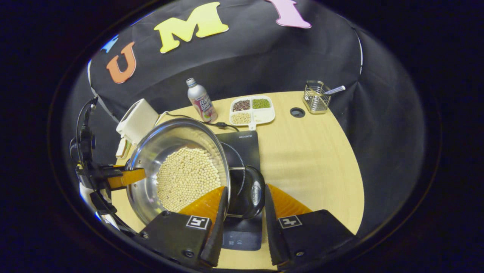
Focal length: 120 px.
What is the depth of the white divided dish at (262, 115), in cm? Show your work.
Physical size ~ 15.7 cm
Opposite edges: (229, 116), (274, 110)
Size in the image = sqrt((274 - 229)**2 + (116 - 110)**2) = 45 px
Distance from the camera = focal length * physical size / size in the image = 120 * 15.7 / 45 = 41.9 cm
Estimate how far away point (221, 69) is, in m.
0.491
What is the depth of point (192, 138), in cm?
24.3
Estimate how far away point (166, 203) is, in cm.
19.5
